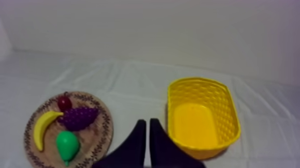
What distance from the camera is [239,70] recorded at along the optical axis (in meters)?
0.645

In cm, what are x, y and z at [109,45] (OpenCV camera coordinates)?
(-18.2, -15.8, 66.9)

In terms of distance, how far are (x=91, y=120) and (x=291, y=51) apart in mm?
775

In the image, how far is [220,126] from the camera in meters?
0.465

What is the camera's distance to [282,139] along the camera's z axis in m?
0.444

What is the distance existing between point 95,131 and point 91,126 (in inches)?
1.00

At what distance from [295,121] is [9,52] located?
4.774 ft

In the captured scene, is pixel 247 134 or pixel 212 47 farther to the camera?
pixel 212 47

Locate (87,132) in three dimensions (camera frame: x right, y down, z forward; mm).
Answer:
(-195, 139, 461)

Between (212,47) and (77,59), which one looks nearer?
(212,47)

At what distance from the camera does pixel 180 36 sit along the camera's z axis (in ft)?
1.970

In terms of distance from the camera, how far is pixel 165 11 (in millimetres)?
546

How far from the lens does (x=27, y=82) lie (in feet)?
1.943

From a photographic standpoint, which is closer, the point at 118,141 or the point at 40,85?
the point at 118,141

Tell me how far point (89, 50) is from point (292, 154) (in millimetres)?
872

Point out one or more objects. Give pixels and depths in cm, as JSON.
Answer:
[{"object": "pear", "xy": [67, 144], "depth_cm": 38.1}, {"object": "basket", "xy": [201, 149], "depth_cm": 33.7}, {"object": "board", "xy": [107, 130], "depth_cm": 46.0}]

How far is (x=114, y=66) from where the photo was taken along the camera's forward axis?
0.663 metres

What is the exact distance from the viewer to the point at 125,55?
0.688 meters
